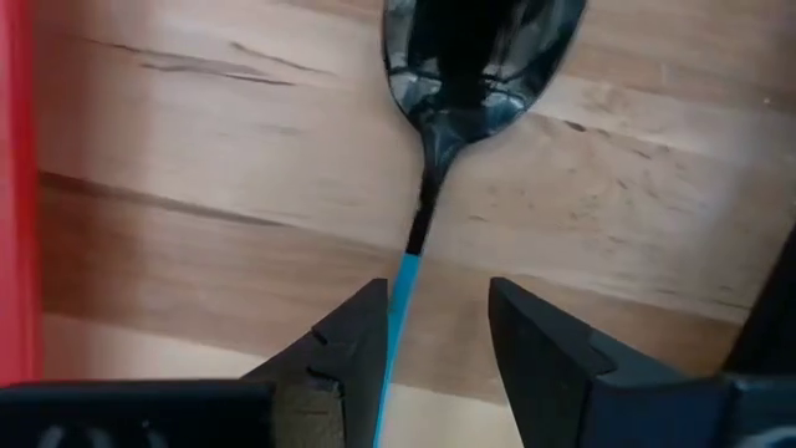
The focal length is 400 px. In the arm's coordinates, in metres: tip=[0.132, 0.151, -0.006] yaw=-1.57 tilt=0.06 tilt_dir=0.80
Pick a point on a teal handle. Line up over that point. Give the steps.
Teal handle: at (401, 293)
Spot straight below the gripper: (441, 268)
Error right in the image: about -0.012 m
Error up in the image: about -0.006 m
Image right, in the arm's axes = (cos(yaw), sin(yaw)) = (cos(-1.57), sin(-1.57)) = (0.001, -1.000)
Image up, in the arm's axes = (-sin(yaw), cos(yaw)) = (1.000, 0.001)
Move = error right * image right + error up * image up = -0.012 * (0.001, -1.000) + (-0.006) * (1.000, 0.001) = (-0.006, 0.012) m
Goal = tip + move = (0.132, 0.151) + (-0.006, 0.012) = (0.126, 0.163) m
Length of the move = sqrt((-0.006)^2 + 0.012^2) = 0.013 m
Lined up to begin with (within 0.02 m)? 0.013 < 0.02, so yes
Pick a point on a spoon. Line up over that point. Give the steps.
Spoon: at (479, 56)
Spot straight below the gripper: (441, 268)
Error right in the image: about 0.007 m
Error up in the image: about 0.060 m
Image right, in the arm's axes = (cos(yaw), sin(yaw)) = (cos(-1.57), sin(-1.57)) = (0.001, -1.000)
Image up, in the arm's axes = (-sin(yaw), cos(yaw)) = (1.000, 0.001)
Move = error right * image right + error up * image up = 0.007 * (0.001, -1.000) + 0.060 * (1.000, 0.001) = (0.060, -0.007) m
Goal = tip + move = (0.132, 0.151) + (0.060, -0.007) = (0.192, 0.144) m
Length of the move = sqrt(0.060^2 + (-0.007)^2) = 0.060 m
Lined up to begin with (within 0.02 m)? 0.060 >= 0.02, so no
